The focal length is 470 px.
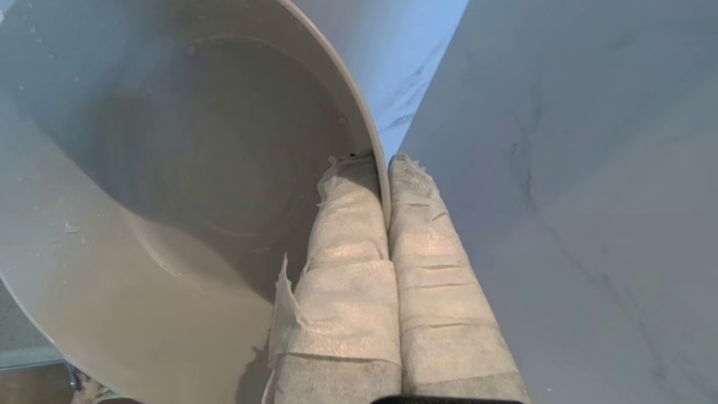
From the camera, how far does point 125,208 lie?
0.180 meters

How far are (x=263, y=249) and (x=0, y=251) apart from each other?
93 mm

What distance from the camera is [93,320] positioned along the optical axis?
0.165 meters

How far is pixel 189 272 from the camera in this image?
187 mm

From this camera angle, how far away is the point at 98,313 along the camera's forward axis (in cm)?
16.7

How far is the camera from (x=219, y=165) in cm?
18.3

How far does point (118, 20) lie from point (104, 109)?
0.034 m

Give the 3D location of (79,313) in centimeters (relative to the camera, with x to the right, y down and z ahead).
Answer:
(-10.3, 4.1, 16.5)

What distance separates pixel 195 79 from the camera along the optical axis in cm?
17.1

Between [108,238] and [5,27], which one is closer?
[5,27]

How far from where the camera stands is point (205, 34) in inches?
6.34

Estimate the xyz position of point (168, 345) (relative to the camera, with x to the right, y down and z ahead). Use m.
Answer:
(-0.070, 0.053, 0.169)

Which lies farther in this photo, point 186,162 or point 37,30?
point 186,162

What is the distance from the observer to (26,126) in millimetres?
154

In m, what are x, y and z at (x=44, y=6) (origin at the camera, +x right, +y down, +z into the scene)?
(-0.096, -0.060, 0.136)

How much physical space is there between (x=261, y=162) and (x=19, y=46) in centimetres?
8.7

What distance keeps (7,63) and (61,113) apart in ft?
0.076

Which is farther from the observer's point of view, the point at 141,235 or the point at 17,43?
the point at 141,235

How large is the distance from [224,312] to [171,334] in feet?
0.072

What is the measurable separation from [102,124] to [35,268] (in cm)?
5.7

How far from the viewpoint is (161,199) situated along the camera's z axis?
0.604ft
